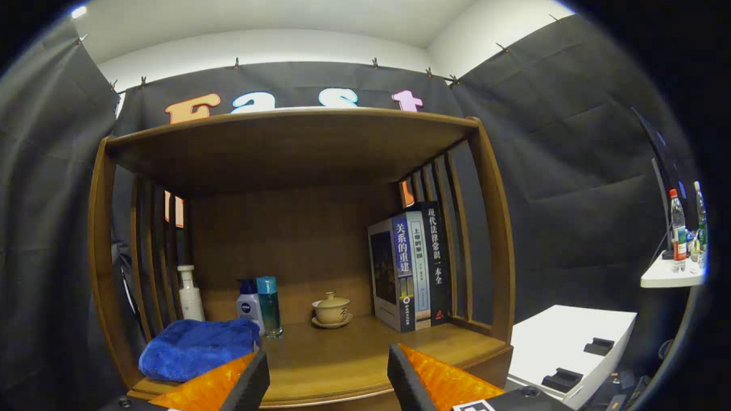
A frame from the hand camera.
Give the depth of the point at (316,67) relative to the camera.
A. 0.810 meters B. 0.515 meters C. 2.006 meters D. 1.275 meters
D.
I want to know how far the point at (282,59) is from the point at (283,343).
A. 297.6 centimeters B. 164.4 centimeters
B.
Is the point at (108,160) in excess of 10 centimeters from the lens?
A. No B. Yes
B.
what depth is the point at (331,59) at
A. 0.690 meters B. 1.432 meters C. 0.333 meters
B.
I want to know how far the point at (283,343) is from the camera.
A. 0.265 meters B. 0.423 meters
B.
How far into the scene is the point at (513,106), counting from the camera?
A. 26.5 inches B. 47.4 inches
B.
